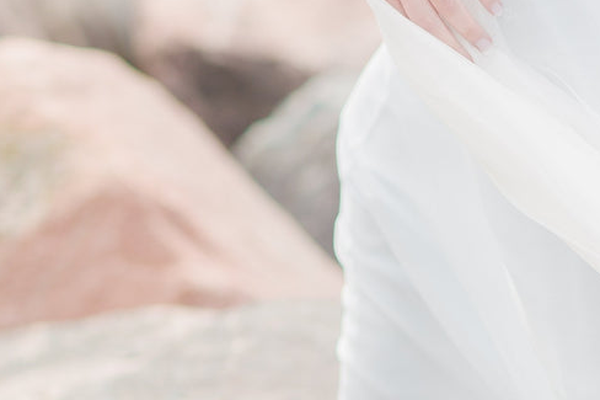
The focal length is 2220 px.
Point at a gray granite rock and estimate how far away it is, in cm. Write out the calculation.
Pixel: (301, 152)
Edges: (295, 220), (309, 78)
Apparent span = sqrt((309 - 295)^2 + (220 - 78)^2) = 143 px
Physical span ≈ 22.0 cm
Depth = focal length * physical span / apparent span = 2220 * 22.0 / 143 = 341.5 cm
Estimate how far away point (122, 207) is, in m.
2.804
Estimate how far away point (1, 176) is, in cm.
287.9
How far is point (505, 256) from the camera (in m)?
1.655
